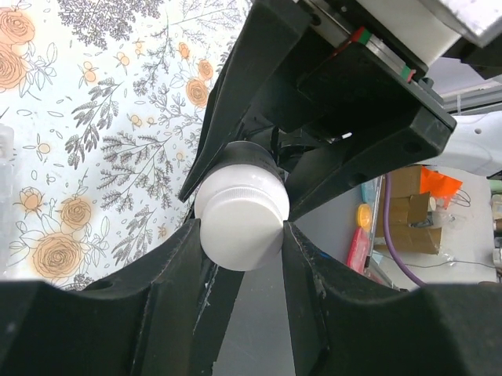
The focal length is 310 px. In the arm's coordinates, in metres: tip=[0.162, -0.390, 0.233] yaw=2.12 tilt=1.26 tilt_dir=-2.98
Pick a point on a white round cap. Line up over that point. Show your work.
White round cap: at (241, 200)
Spot straight below the gripper: (242, 227)
Gap right in the image ≈ -0.015 m
Gap up in the image ≈ 0.010 m
Image right, in the arm's axes = (cos(yaw), sin(yaw)) = (cos(2.12), sin(2.12)) = (-0.522, 0.853)
Image up, in the arm's axes = (-sin(yaw), cos(yaw)) = (-0.853, -0.522)
Move = gap right × image right + gap up × image up = -0.015 × (-0.522, 0.853) + 0.010 × (-0.853, -0.522) = (-0.001, -0.018) m
Target = tip + move = (0.162, -0.390) + (-0.001, -0.018) = (0.161, -0.408) m
Length of the move = √((-0.001)² + (-0.018)²) = 0.018 m
Lined up before moving (within 0.02 m)? 0.018 < 0.02, so yes
